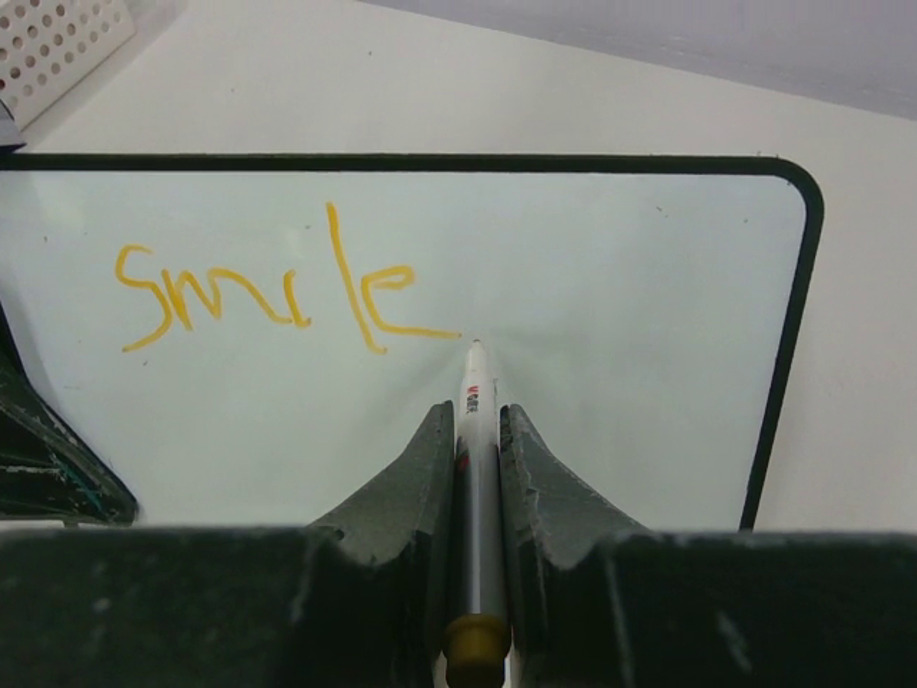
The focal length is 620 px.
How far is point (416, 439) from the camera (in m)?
0.118
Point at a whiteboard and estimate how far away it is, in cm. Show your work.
Pixel: (616, 265)
Opposite edges: (12, 339), (792, 343)
Apparent size = √((792 − 12)² + (343 − 339)²) = 780 px
Real size ≈ 29.9 cm
Depth = focal length × real size / apparent size = 620 × 29.9 / 780 = 23.8 cm
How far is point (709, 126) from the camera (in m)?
0.497
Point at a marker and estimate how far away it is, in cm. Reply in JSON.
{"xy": [477, 631], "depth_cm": 7.8}
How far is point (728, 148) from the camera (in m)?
0.484
